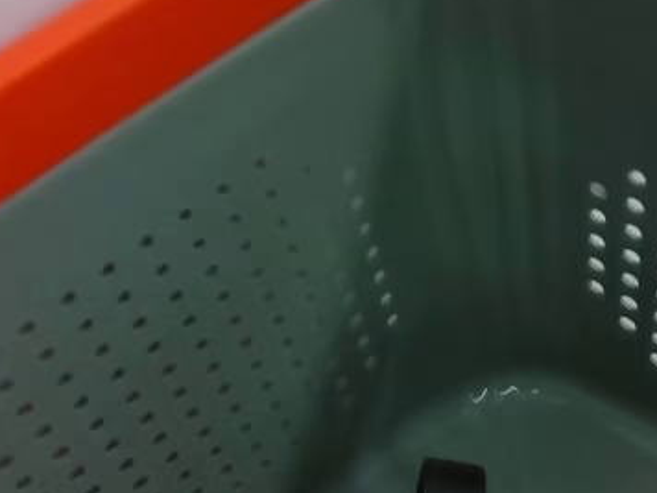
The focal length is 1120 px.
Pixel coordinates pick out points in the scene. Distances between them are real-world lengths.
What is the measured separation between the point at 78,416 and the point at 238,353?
44mm

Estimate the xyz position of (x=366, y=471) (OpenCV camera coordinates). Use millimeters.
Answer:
(12, 69, 345)

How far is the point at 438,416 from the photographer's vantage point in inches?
13.74

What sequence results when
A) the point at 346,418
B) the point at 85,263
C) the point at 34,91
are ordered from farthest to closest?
the point at 346,418, the point at 85,263, the point at 34,91

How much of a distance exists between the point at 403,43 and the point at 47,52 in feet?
0.27

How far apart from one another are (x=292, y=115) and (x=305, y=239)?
38 millimetres

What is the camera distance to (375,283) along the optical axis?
30.0 cm

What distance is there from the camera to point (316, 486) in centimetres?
34.0

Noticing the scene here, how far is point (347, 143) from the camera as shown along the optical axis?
262 mm

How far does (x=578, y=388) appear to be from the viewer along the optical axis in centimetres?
34.5

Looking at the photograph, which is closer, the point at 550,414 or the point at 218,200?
the point at 218,200

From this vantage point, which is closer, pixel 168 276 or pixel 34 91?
pixel 34 91

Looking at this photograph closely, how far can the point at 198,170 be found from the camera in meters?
0.24

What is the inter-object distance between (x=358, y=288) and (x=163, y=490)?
0.239ft

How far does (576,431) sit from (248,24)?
0.584 ft

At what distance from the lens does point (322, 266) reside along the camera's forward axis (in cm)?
28.3

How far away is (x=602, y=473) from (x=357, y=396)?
76 millimetres

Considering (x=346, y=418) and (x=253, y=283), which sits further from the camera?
(x=346, y=418)

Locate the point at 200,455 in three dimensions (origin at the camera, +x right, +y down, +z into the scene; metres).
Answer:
(-0.033, 0.055, 0.295)

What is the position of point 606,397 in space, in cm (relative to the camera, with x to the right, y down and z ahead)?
(8.5, 4.6, 34.1)

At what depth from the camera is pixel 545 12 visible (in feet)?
0.80

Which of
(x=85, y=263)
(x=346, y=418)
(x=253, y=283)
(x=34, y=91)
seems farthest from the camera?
(x=346, y=418)

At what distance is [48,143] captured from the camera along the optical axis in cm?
21.0
